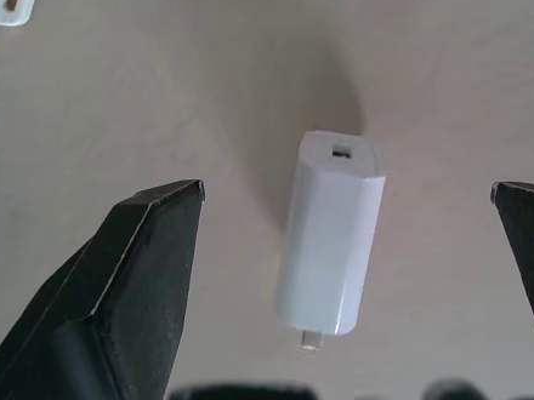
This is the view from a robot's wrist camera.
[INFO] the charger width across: 23 millimetres
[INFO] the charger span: 65 millimetres
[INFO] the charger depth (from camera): 123 millimetres
